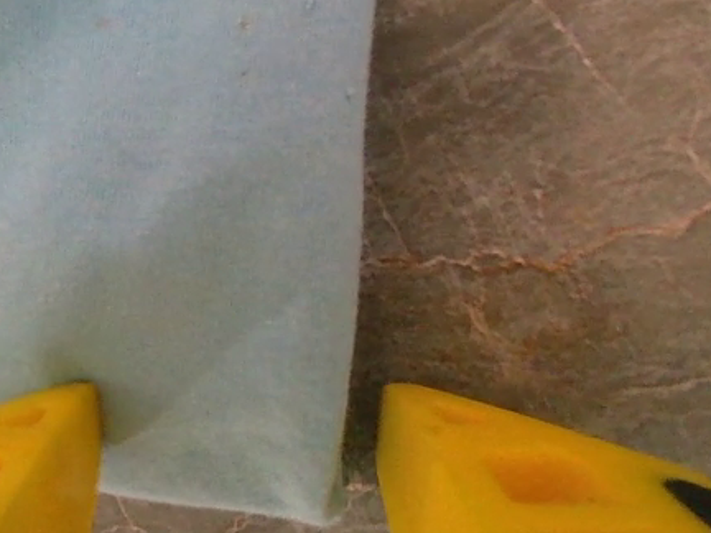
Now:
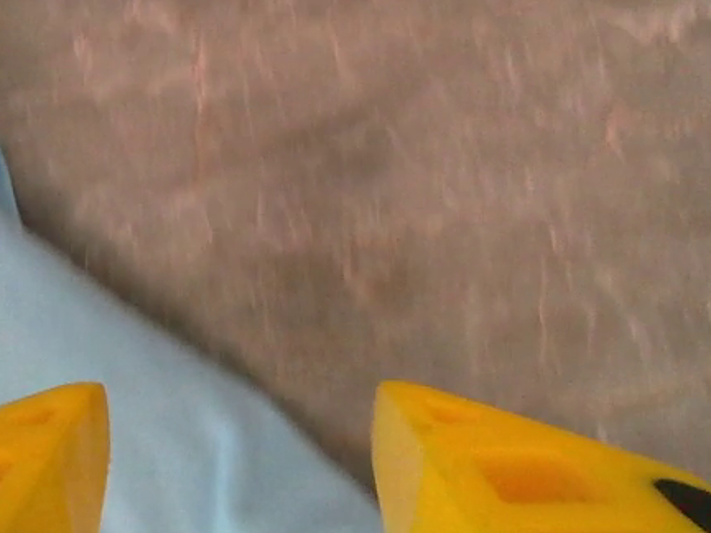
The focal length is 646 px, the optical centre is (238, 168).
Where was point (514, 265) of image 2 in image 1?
out of view
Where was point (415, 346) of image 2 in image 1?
hidden
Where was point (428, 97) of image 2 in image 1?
out of view
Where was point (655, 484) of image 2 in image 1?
on the gripper
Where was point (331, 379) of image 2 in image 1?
hidden
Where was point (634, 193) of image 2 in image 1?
out of view
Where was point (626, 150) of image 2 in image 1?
out of view
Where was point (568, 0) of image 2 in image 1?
out of view
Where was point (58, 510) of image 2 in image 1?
on the gripper
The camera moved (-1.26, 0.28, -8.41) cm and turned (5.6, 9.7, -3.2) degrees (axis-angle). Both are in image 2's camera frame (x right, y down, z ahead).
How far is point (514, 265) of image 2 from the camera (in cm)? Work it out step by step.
Same point in image 1: out of view, so can't triangulate
Depth ≈ 16.7 cm
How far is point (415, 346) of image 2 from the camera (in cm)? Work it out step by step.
Same point in image 1: hidden, so can't triangulate
Depth ≈ 17.1 cm
